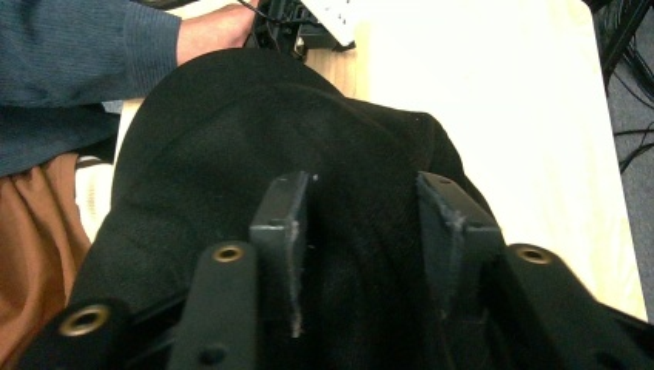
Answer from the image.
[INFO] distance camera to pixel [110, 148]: 0.440 meters
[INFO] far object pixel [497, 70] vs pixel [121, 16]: pixel [497, 70]
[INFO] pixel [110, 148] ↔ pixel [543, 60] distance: 0.594 meters
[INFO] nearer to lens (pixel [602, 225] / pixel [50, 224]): pixel [50, 224]
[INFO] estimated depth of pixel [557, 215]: 0.411 meters
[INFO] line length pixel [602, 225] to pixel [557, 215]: 0.060 meters
